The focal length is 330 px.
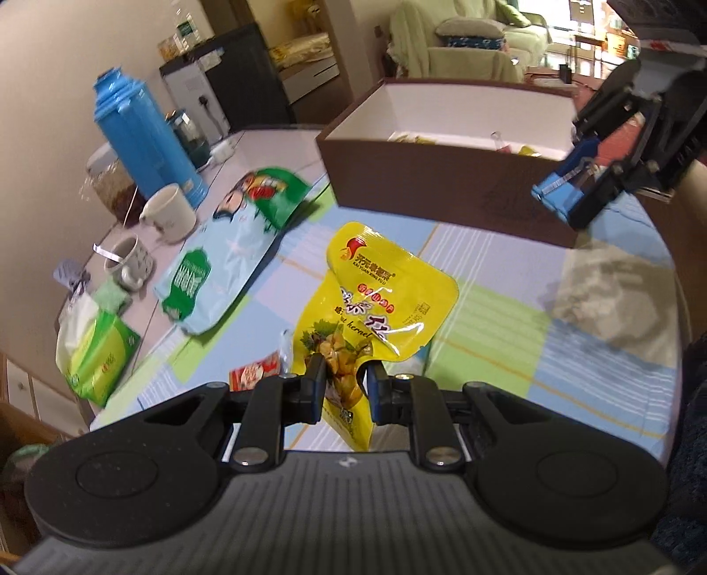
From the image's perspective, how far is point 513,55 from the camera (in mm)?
1709

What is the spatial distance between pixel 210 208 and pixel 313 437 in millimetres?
495

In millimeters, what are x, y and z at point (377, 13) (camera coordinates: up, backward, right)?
(1802, -1670, 197)

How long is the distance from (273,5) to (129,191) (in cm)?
421.9

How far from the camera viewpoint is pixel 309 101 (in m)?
2.943

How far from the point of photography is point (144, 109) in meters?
0.457

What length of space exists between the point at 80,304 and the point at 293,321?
35.0 cm

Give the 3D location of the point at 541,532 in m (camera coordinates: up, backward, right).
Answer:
(-0.040, -0.034, 0.031)

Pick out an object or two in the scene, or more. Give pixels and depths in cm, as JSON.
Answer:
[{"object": "brown box", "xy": [442, 190], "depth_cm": 37.2}, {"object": "yellow chestnut pouch", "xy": [376, 292], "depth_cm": 16.3}]

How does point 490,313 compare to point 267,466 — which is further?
point 490,313

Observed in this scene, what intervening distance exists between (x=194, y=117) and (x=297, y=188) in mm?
901

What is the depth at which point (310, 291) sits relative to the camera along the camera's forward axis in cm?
39.8

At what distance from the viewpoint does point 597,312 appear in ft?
0.910

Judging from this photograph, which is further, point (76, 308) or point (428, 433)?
point (76, 308)

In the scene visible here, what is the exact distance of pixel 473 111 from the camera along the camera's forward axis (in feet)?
1.592

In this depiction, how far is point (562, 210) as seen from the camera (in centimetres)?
17.8

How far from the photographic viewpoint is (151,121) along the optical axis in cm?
47.9

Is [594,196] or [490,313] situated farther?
[490,313]
